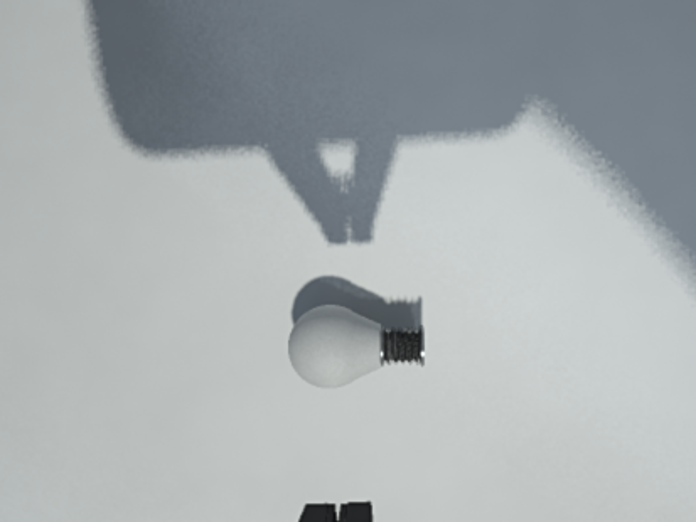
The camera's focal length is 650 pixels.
| the bulb at [348, 346] distance from viewpoint | 9 inches. |
| viewer distance to the spot at pixel [171, 86] | 10 inches. |
| the spot at pixel [371, 93] z distance from camera | 10 inches. |
| measured distance the spot at pixel [171, 86] to the bulb at [348, 346] | 5 inches. |
| lens-to-spot at pixel [390, 514] distance | 11 inches. |
| the spot at pixel [567, 255] depth value | 10 inches. |
